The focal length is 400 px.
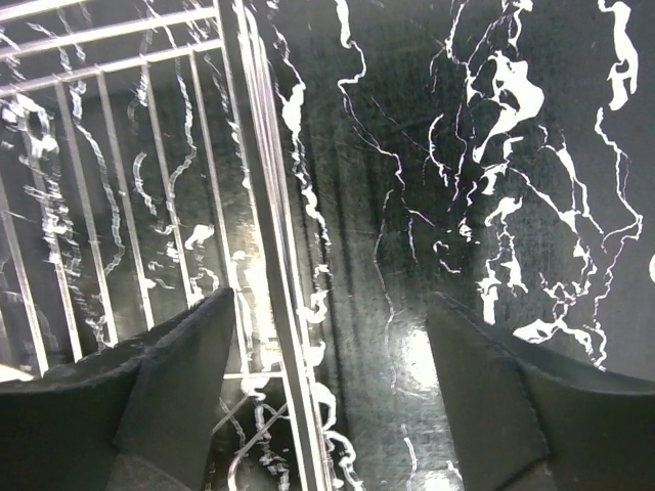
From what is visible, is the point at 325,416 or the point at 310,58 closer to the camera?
the point at 310,58

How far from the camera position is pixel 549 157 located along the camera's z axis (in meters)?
0.220

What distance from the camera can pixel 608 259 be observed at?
0.734 feet

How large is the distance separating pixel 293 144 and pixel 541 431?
0.686 feet

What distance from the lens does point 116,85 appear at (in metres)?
0.256

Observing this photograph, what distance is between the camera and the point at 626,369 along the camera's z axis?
23.3cm

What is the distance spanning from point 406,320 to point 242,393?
0.419ft

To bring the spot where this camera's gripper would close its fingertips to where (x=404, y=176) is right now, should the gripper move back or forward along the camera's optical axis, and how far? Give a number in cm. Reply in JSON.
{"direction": "forward", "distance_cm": 8.6}

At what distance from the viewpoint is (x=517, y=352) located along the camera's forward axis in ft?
0.285

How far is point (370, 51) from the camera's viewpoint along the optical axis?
8.90 inches

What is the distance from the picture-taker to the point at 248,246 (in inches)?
10.26

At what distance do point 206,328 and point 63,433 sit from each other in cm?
6.1

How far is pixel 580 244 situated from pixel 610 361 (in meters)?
0.073

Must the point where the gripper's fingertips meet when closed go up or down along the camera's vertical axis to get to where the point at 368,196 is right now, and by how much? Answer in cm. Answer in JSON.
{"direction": "up", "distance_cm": 5.1}

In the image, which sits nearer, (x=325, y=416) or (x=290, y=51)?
(x=290, y=51)

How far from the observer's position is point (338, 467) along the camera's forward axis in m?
0.279

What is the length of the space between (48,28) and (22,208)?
124mm

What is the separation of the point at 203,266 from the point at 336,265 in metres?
0.090

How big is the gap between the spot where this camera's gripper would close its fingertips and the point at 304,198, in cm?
11.2

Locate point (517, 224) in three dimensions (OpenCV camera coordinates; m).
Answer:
(0.107, -0.015, 0.229)

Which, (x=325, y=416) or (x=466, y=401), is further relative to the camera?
(x=325, y=416)

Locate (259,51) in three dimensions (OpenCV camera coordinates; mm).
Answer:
(-43, -118, 237)

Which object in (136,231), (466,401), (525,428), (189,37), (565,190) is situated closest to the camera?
(525,428)

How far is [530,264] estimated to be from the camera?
23.2 cm

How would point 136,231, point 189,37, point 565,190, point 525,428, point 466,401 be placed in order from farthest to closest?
1. point 136,231
2. point 189,37
3. point 565,190
4. point 466,401
5. point 525,428

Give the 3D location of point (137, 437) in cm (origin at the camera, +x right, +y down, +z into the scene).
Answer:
(-3.8, 3.7, 7.8)

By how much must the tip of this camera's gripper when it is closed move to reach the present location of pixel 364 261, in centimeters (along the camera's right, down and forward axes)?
(2.2, -1.2, 10.0)
